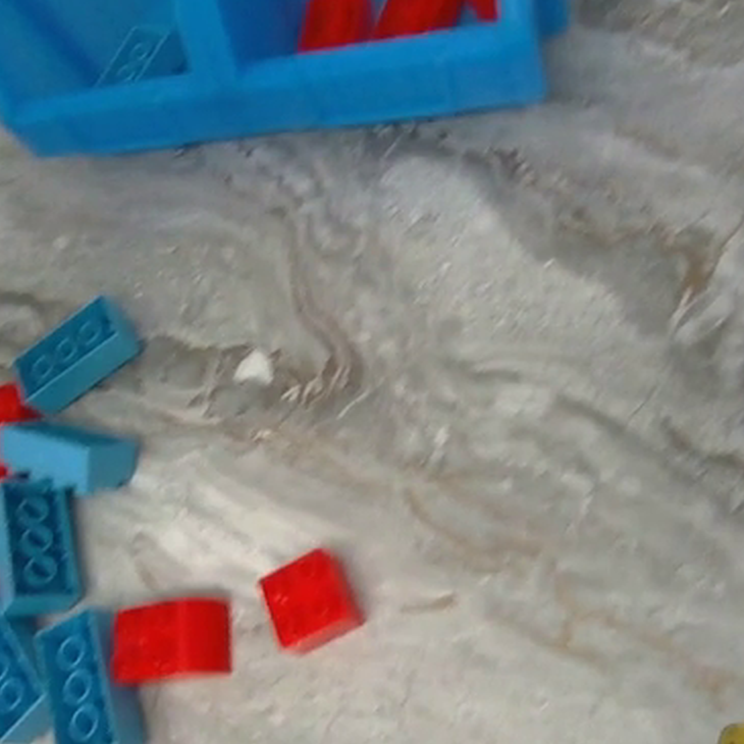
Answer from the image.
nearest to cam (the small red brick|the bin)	The small red brick.
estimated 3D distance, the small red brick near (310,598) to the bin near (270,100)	24cm.
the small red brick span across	3cm.
